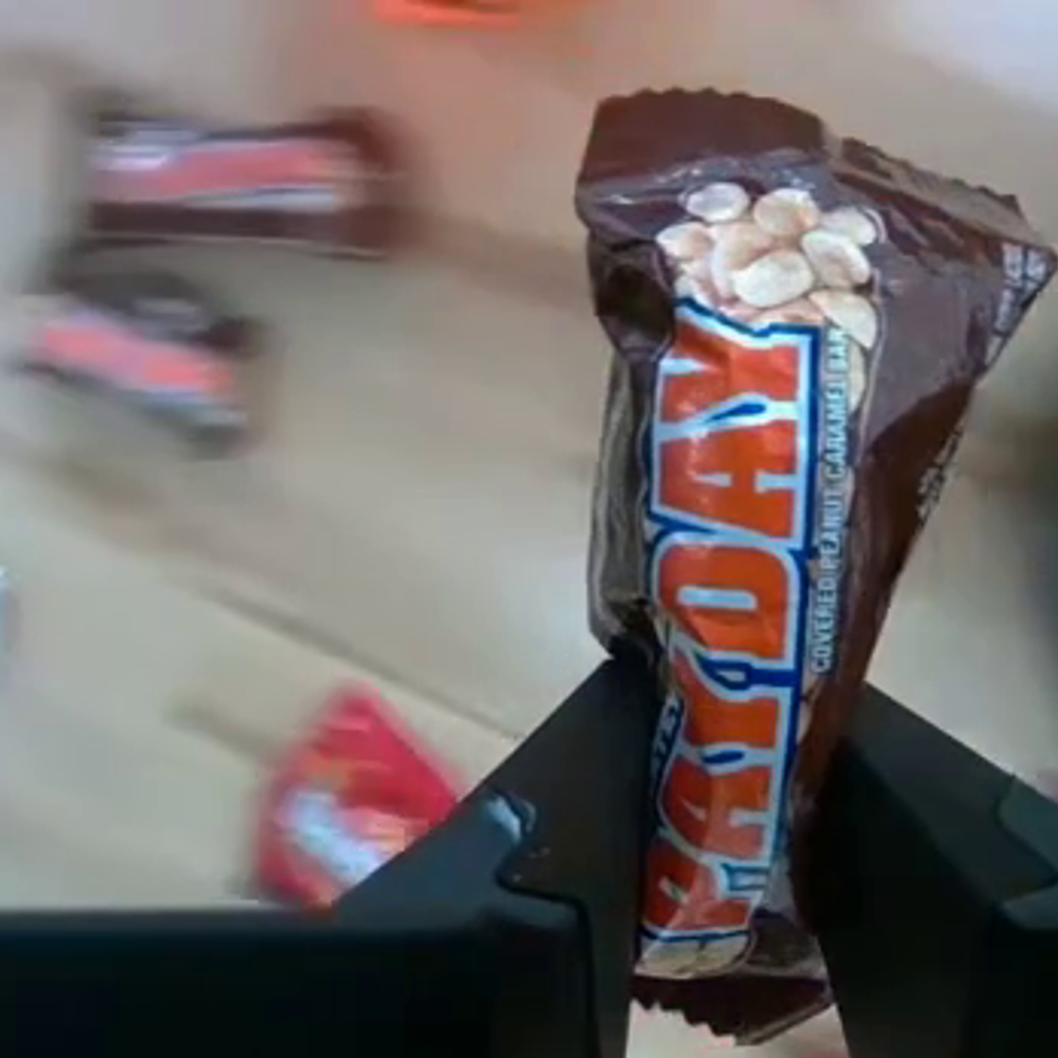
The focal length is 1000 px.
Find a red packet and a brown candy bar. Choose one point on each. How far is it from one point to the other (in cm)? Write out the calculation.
Red packet: at (360, 795), depth: about 29.7 cm
Brown candy bar: at (266, 183), depth: about 25.8 cm
Difference across the image: about 17.0 cm
Depth difference = 29.7 - 25.8 = 3.9 cm
Total distance = sqrt(difference across the image^2 + depth difference^2) = sqrt(17.0^2 + 3.9^2) = 17.4 cm
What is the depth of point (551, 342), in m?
0.28
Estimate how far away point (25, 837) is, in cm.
32.3
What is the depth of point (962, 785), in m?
0.07
